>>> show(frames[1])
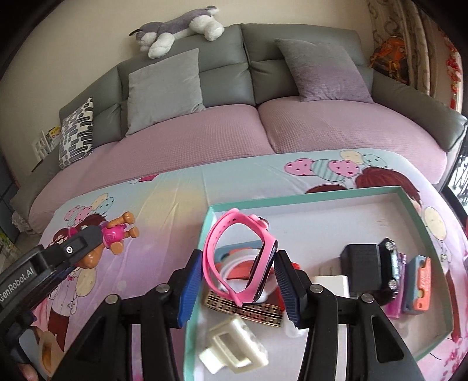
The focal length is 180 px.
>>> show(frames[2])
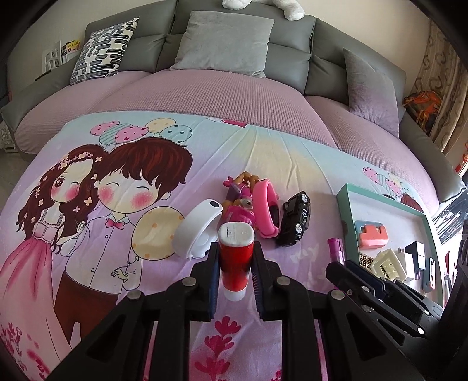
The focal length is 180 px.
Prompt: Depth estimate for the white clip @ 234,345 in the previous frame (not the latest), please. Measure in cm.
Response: about 12.0 cm

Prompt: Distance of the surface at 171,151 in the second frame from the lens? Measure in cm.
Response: about 25.3 cm

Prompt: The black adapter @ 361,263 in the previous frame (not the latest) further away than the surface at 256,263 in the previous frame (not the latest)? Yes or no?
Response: yes

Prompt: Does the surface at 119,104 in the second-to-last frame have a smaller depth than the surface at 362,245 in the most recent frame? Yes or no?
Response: no

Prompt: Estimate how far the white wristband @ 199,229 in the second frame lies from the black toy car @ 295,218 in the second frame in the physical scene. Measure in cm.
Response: about 10.4 cm

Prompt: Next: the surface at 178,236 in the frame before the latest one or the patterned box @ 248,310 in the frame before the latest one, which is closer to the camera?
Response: the patterned box @ 248,310 in the frame before the latest one

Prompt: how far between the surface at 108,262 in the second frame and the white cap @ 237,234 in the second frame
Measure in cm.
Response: about 15.0 cm

